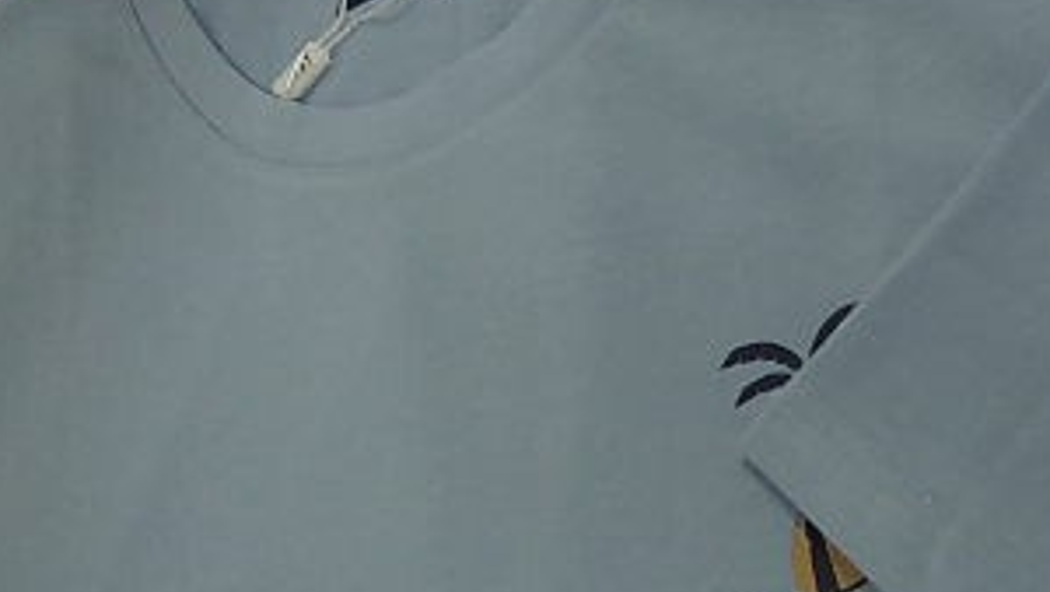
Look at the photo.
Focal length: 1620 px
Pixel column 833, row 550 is 0 cm above the table.
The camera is 32 cm above the table.
